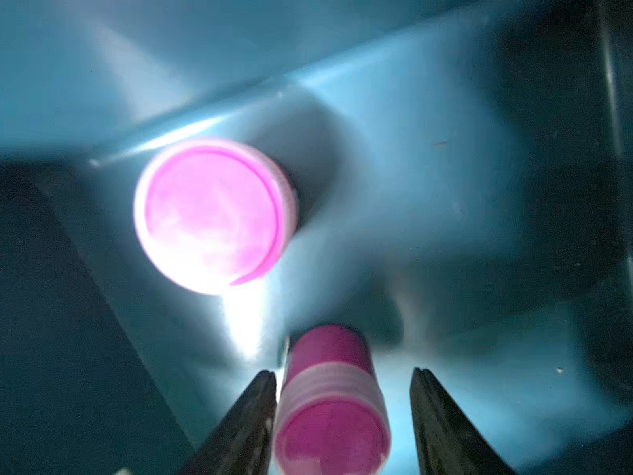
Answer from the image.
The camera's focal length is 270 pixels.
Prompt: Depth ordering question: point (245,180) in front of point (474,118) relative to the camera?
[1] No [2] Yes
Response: [2] Yes

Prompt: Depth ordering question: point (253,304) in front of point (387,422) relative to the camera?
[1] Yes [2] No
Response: [2] No

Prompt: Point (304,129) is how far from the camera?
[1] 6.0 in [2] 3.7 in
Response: [2] 3.7 in

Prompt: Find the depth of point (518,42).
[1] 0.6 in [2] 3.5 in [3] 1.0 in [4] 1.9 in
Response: [2] 3.5 in

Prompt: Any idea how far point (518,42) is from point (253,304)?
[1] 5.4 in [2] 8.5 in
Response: [1] 5.4 in

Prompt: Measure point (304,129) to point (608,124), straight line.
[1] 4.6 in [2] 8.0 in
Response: [1] 4.6 in

